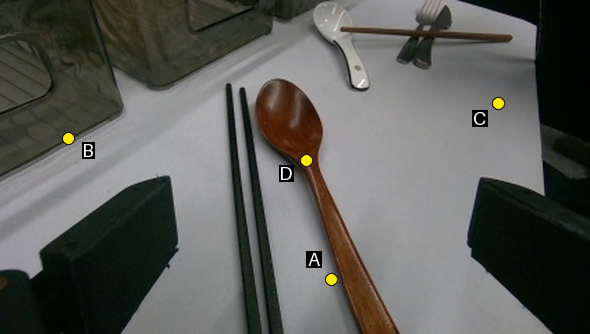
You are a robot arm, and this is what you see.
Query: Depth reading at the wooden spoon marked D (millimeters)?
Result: 172
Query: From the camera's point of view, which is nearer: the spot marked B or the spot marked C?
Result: spot marked B
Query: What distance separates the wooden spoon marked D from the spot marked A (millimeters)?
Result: 66
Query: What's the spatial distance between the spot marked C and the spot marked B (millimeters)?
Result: 335
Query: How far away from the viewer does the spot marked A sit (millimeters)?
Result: 138
